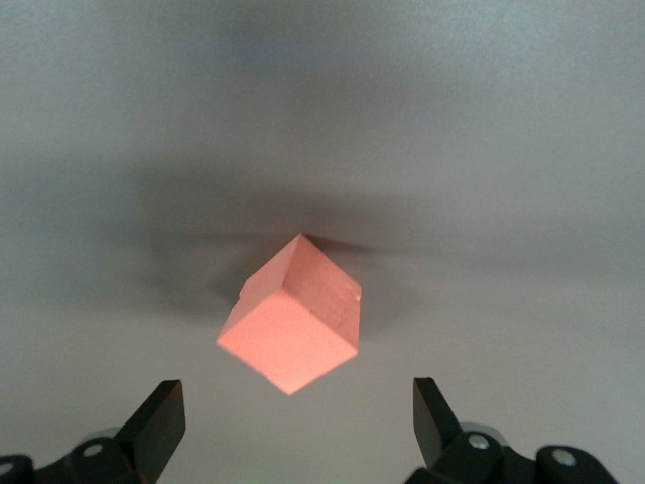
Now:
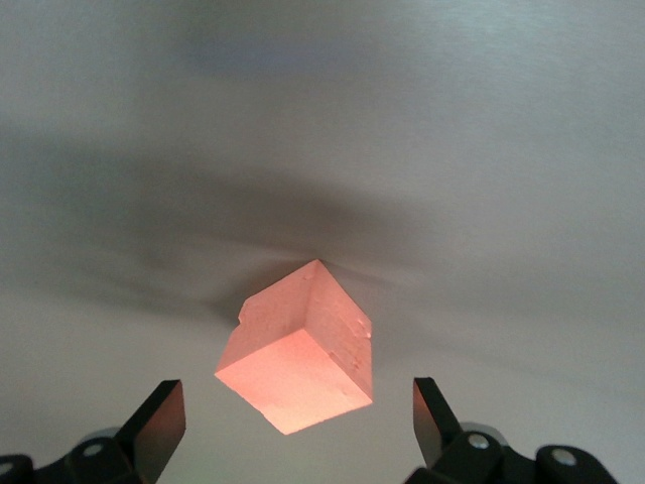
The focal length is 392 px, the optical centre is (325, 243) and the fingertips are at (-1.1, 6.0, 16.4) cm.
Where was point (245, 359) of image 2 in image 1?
[240, 324]
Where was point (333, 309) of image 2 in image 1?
[316, 275]
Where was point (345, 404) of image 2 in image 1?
[333, 358]
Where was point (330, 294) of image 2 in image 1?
[313, 263]
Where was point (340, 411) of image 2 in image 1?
[331, 366]
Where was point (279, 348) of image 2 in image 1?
[266, 310]
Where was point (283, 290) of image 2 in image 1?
[272, 264]
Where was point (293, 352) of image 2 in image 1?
[279, 313]
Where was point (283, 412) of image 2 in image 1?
[282, 372]
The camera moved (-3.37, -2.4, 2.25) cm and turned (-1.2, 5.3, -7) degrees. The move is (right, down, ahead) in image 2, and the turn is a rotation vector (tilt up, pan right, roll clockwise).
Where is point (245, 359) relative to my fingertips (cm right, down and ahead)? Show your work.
In image 1: (240, 324)
Lens distortion: small
With the camera's turn undone = (240, 324) rotated by (1.2, -5.3, 7) degrees = (193, 304)
Disparity in y = 304 - 359 = -55 px
Pixels from centre = 304 - 243 = 61 px
Depth = (focal length · move down - pixels from centre · move ahead) / disparity = (392 · (-2.4) - 61 · 2.25) / (-55) = (-940.8 - 137.25) / (-55) = -1078.05 / (-55) = 19.6 cm
Right of the camera = (x - centre x) · depth / focal length = (245 - 325) · 19.6 / 392 = -4.0 cm
Down from the camera = (y - centre y) · depth / focal length = (359 - 243) · 19.6 / 392 = 5.8 cm
From the fingertips = (right, down, depth) - fingertips = (-4.0, 5.8, 19.6) - (-1.1, 6.0, 16.4) = (-2.9, -0.2, 3.2) cm
Between the fingers? no
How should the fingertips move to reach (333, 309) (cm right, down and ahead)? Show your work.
In image 1: (316, 275)
Lens distortion: small
With the camera's turn undone = (316, 275) rotated by (1.2, -5.3, 7) degrees = (276, 263)
Disparity in x = 276 - 333 = -57 px
Pixels from centre = 276 - 325 = -49 px
Depth = (focal length · move right - pixels from centre · move ahead) / disparity = (392 · (-3.37) - (-49) · 2.25) / (-57) = (-1321.04 - (-110.25)) / (-57) = -1210.79 / (-57) = 21.2 cm
Right of the camera = (x - centre x) · depth / focal length = (333 - 325) · 21.2 / 392 = 0.4 cm
Down from the camera = (y - centre y) · depth / focal length = (309 - 243) · 21.2 / 392 = 3.6 cm
From the fingertips = (right, down, depth) - fingertips = (0.4, 3.6, 21.2) - (-1.1, 6.0, 16.4) = (1.5, -2.4, 4.8) cm
Between the fingers? no
